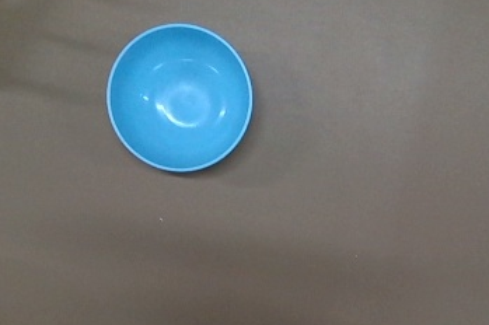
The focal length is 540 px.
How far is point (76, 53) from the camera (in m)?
0.55
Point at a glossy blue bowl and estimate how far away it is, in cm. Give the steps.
Pixel: (180, 93)
Endpoints: (179, 24), (179, 171)
Size in the image = 171 - 24 = 147 px
Actual size: about 13.8 cm
Distance from the camera = focal length * actual size / size in the image = 540 * 13.8 / 147 = 50.7 cm
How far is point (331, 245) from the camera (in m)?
0.56
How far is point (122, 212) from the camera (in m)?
0.56
